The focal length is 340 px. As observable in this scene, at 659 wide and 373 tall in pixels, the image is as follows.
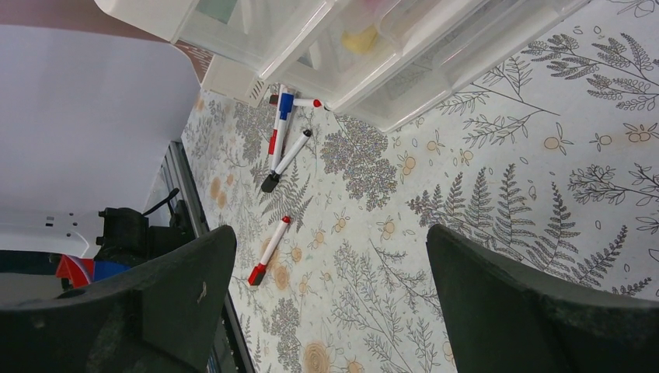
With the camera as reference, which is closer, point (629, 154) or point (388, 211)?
point (629, 154)

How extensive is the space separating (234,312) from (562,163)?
437mm

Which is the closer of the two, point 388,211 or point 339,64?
point 339,64

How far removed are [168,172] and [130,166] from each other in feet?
0.361

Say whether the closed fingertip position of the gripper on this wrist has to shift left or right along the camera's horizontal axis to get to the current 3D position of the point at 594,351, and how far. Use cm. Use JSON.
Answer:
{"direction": "right", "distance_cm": 4.4}

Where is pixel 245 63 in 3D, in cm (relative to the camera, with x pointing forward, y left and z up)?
(21.9, 5.7, 8.3)

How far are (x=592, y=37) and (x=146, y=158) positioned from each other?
0.874 meters

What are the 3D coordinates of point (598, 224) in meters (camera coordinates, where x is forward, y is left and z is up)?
(0.192, -0.154, -0.020)

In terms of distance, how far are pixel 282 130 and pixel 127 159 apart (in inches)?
22.33

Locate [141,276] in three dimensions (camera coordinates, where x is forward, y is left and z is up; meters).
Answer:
(0.087, 0.050, -0.023)

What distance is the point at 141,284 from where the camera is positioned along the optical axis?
0.081m

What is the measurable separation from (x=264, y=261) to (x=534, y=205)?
0.312 metres

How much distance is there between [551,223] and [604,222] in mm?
27

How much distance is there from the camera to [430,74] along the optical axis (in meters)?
0.259

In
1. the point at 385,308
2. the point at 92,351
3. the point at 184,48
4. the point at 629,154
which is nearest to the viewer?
the point at 92,351

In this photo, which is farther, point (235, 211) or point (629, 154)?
point (235, 211)

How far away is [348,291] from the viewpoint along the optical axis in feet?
1.066

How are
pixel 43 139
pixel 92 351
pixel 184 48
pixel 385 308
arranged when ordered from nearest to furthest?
pixel 92 351 < pixel 385 308 < pixel 184 48 < pixel 43 139

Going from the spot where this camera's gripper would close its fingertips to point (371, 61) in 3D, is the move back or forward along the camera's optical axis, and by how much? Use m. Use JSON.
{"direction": "forward", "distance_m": 0.083}

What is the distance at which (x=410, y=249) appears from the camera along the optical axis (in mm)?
281

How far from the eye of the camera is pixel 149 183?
0.870m

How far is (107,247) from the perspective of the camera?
51.5 centimetres

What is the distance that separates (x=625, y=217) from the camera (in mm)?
184

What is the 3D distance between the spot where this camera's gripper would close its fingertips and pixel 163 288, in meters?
0.077

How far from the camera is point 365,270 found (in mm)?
314

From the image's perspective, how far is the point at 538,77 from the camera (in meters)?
0.228

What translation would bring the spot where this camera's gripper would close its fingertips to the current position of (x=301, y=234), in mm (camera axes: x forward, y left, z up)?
(243, 36, -33)
